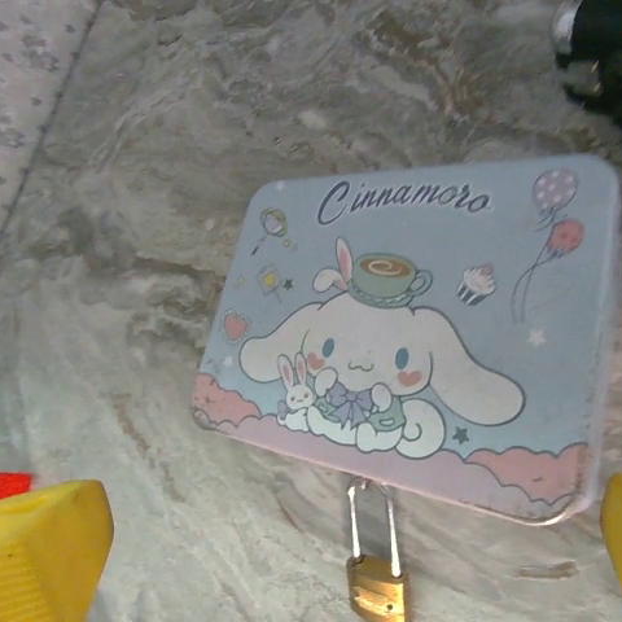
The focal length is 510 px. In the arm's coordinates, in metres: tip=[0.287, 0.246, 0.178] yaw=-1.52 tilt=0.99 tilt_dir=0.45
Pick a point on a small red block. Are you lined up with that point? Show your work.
Small red block: pixel (0, 487)
Where the gripper would land, going straight down: (493, 518)
Gap right in the picture ≈ -0.401 m
Gap up in the picture ≈ 0.037 m
Picture right, in the arm's axes = (cos(yaw), sin(yaw)) = (cos(-1.52), sin(-1.52)) = (0.051, -0.999)
Picture up, in the arm's axes = (-sin(yaw), cos(yaw)) = (0.999, 0.051)
Move = gap right × picture right + gap up × picture up = -0.401 × (0.051, -0.999) + 0.037 × (0.999, 0.051) = (0.017, 0.402) m
Target = tip + move = (0.287, 0.246) + (0.017, 0.402) = (0.304, 0.648) m
Length of the move = √(0.017² + 0.402²) = 0.402 m
Lined up (within 0.02 m)? 0.402 ≥ 0.02, so no
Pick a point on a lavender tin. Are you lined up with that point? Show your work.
Lavender tin: pixel (415, 337)
Where the gripper would land, going straight down: (493, 518)
Gap right in the picture ≈ -0.021 m
Gap up in the picture ≈ 0.064 m
Picture right, in the arm's axes = (cos(yaw), sin(yaw)) = (cos(-1.52), sin(-1.52)) = (0.051, -0.999)
Picture up, in the arm's axes = (-sin(yaw), cos(yaw)) = (0.999, 0.051)
Move = gap right × picture right + gap up × picture up = -0.021 × (0.051, -0.999) + 0.064 × (0.999, 0.051) = (0.063, 0.024) m
Target = tip + move = (0.287, 0.246) + (0.063, 0.024) = (0.350, 0.270) m
Length of the move = √(0.063² + 0.024²) = 0.067 m
Lined up (within 0.02 m)? 0.067 ≥ 0.02, so no
